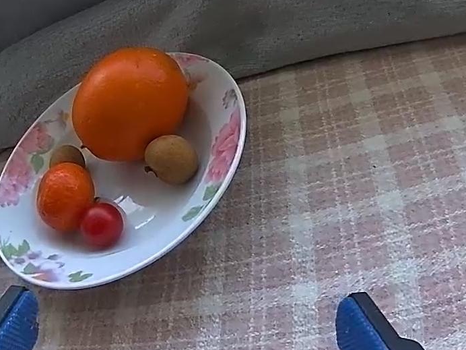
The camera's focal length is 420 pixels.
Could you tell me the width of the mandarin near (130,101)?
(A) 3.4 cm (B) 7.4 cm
(B) 7.4 cm

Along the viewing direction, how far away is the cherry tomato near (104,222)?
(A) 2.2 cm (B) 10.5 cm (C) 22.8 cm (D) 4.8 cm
(C) 22.8 cm

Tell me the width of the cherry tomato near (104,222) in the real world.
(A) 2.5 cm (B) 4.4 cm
(A) 2.5 cm

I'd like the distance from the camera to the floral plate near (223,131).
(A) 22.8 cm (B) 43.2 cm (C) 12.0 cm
(A) 22.8 cm

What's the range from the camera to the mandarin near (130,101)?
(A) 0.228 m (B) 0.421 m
(A) 0.228 m

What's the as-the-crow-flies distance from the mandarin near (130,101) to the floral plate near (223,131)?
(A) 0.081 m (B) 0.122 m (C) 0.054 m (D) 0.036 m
(C) 0.054 m

